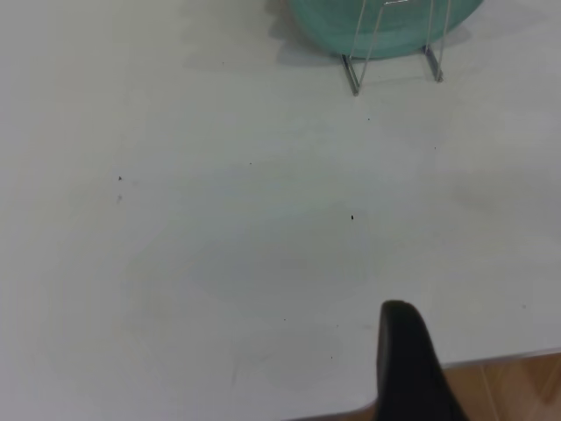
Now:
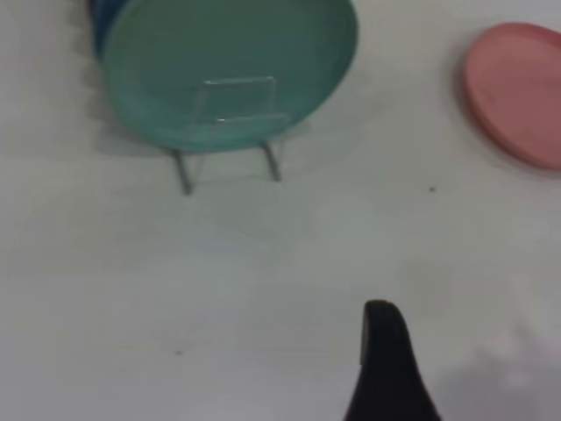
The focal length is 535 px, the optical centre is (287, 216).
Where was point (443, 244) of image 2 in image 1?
out of view
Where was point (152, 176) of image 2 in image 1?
[326, 81]
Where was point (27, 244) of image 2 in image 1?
[229, 132]
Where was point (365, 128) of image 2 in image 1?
[525, 34]
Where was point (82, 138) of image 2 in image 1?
[268, 54]
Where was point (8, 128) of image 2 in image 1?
[211, 50]
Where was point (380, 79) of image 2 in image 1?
out of view
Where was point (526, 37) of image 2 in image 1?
out of view
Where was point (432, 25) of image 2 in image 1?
out of view
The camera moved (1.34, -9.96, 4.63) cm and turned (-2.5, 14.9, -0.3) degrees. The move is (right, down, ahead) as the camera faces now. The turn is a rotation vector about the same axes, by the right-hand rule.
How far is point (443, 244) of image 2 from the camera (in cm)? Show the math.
In image 1: out of view, so can't triangulate
Depth ≈ 40.0 cm
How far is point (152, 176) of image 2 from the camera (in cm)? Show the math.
In image 1: (326, 81)
Lens distortion: small
Without the rotation = (326, 81) rotated by (2.5, -14.9, 0.3) degrees = (186, 53)
Parallax in y = 53 − 176 = -123 px
Pixels from centre = 53 − 216 = -163 px
Depth = (focal length × move down − pixels from centre × move ahead) / parallax = (535 × (-9.96) − (-163) × 4.63) / (-123) = (-5328.6 − (-754.69)) / (-123) = -4573.91 / (-123) = 37.2 cm
